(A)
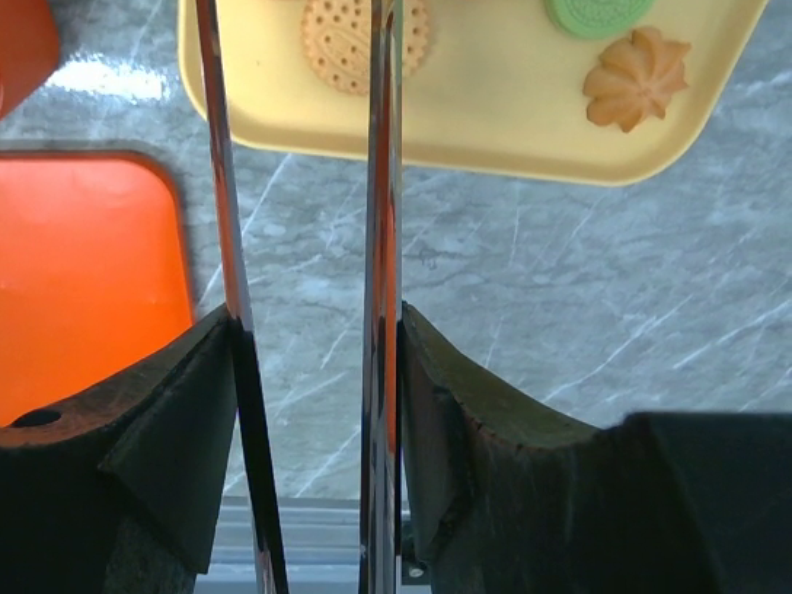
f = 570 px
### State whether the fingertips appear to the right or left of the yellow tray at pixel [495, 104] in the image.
Left.

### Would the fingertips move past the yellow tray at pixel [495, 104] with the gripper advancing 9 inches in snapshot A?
Yes.

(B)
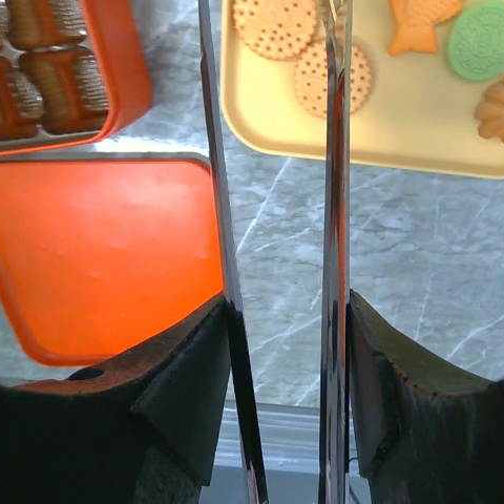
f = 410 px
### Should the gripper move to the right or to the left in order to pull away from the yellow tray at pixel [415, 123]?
Left.

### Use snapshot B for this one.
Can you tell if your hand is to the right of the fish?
No.

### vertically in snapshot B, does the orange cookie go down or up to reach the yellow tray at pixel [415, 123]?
Down.

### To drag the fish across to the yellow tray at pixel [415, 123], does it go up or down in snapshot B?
Down.

